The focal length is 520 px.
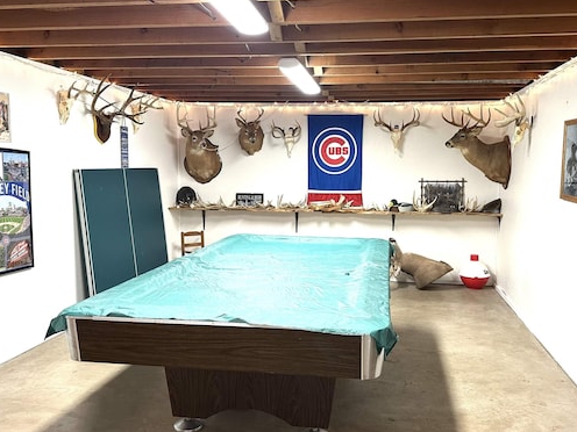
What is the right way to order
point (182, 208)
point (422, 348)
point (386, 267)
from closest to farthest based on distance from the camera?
point (386, 267) < point (422, 348) < point (182, 208)

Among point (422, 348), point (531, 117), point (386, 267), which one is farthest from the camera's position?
point (531, 117)

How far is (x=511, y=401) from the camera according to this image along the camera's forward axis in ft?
12.2

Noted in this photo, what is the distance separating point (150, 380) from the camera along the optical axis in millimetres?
4181

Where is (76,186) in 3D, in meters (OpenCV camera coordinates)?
(-2.18, -0.31, 5.49)

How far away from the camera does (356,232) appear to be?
24.7ft

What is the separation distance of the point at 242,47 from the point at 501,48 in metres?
1.99

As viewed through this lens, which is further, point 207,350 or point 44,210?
point 44,210

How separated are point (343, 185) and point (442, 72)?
2.94 metres

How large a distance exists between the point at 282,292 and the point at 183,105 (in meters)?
5.33

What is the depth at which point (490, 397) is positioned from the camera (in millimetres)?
3772

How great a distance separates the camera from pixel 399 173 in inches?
292

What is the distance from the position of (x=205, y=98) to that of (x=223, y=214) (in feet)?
5.73

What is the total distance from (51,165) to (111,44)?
1.68 meters

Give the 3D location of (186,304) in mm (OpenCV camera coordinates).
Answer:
(-569, 500, 2952)

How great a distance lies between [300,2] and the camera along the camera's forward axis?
325 cm

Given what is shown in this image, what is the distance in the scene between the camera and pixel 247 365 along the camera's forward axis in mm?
2516

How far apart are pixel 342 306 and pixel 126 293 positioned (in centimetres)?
127

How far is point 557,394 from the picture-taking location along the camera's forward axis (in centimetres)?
380

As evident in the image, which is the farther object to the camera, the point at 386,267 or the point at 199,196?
the point at 199,196

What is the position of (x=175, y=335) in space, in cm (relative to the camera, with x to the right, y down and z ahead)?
(-55, 58, 257)

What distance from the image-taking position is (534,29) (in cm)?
336

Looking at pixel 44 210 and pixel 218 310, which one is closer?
pixel 218 310
